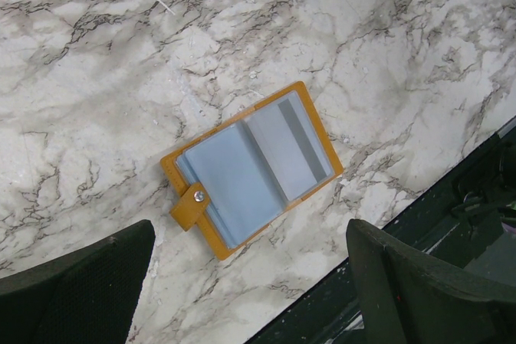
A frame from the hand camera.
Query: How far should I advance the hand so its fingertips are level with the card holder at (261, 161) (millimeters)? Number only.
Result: 129
